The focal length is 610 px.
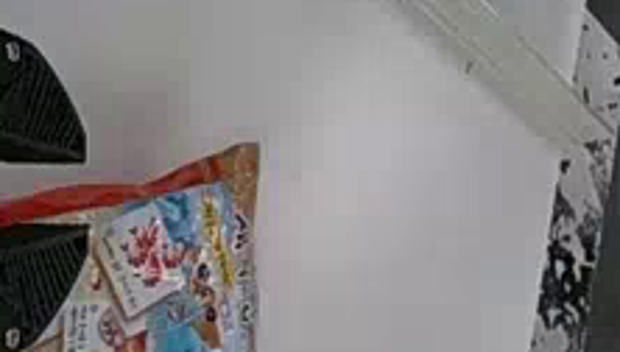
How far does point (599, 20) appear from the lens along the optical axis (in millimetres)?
2247

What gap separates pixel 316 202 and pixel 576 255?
1.83 meters

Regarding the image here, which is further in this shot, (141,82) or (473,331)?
(473,331)

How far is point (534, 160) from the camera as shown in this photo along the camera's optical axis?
53.2cm

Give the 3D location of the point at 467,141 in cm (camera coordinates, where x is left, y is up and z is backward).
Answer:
(-12.2, 2.7, -48.0)

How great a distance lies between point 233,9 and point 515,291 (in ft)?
1.03

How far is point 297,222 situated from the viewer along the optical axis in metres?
0.37

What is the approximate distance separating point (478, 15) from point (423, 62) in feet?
0.17

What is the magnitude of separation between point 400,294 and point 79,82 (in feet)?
0.81

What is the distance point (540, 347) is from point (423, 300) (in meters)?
1.56

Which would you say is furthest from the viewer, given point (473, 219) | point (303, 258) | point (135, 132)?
point (473, 219)

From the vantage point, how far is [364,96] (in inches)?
16.43

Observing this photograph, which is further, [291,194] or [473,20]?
[473,20]

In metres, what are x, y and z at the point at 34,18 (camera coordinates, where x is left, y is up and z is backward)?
(0.134, 0.077, -0.289)

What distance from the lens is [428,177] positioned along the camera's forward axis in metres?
0.45

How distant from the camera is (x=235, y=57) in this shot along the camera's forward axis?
1.172ft

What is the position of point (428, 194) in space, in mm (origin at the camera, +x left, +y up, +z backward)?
(-85, -13, -445)

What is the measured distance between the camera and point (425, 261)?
1.427ft

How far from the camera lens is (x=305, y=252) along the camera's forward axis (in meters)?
0.37

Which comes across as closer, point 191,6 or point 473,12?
point 191,6

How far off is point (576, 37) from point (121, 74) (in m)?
0.47

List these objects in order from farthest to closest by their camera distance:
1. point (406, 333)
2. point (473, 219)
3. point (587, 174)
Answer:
1. point (587, 174)
2. point (473, 219)
3. point (406, 333)

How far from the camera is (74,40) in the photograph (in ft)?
0.98
